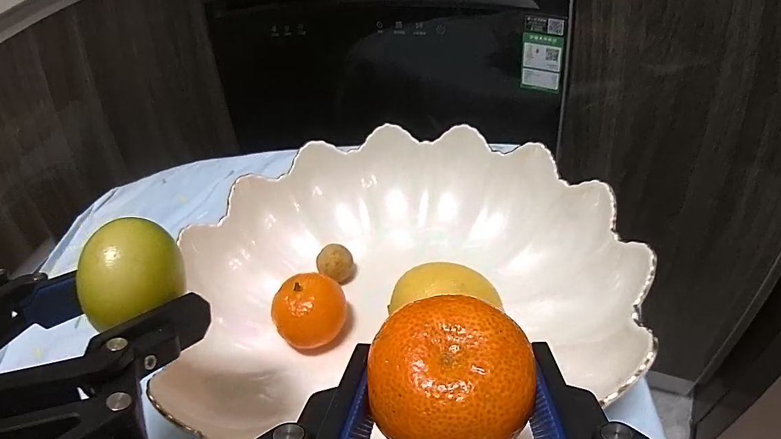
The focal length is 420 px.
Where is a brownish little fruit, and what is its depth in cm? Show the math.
Location: (335, 261)
Endpoints: (319, 253), (356, 272)
Apparent size = √((356 - 319)² + (272 - 253)²) = 42 px
Physical size ≈ 2.8 cm
Distance = focal length · physical size / apparent size = 420 · 2.8 / 42 = 28.0 cm
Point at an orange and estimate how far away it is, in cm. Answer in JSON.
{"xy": [452, 378], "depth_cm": 9.0}
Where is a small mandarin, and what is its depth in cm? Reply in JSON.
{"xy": [309, 309], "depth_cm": 22.8}
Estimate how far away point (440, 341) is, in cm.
9.6
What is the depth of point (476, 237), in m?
0.30
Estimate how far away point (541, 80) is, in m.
0.43
